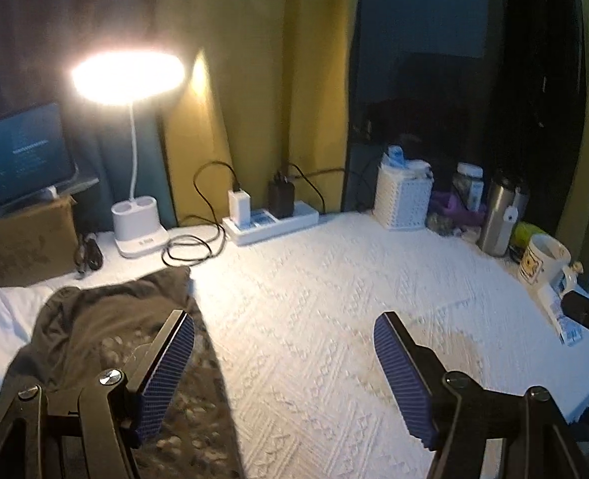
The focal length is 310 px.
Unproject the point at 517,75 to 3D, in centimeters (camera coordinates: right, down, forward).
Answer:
(75.1, -54.2, 70.2)

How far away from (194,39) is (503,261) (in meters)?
0.673

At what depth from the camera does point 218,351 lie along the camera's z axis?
340 millimetres

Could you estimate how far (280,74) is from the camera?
0.485 meters

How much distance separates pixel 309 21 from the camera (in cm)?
41.7

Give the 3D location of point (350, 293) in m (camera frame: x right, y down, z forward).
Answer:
(0.084, 0.080, 0.443)

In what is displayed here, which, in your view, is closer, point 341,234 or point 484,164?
point 341,234

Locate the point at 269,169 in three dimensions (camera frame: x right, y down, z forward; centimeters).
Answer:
(-4.8, -13.4, 57.2)

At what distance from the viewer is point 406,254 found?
531mm

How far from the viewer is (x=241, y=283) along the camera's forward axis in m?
0.454

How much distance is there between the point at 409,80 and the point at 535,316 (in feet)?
1.849

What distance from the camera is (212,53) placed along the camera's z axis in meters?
0.391

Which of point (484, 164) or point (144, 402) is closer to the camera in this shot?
point (144, 402)

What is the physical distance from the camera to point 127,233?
50.1cm

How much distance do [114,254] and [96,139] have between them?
0.210 meters

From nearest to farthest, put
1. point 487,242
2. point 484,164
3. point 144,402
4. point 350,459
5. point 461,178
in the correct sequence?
point 144,402
point 350,459
point 487,242
point 461,178
point 484,164

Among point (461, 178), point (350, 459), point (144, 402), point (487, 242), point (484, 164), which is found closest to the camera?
point (144, 402)

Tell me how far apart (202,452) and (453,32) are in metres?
0.964

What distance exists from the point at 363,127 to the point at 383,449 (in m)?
0.594

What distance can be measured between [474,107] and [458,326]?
2.202ft

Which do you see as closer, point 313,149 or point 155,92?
point 155,92

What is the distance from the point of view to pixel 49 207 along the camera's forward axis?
358 mm

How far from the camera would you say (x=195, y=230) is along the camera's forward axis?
57.8cm
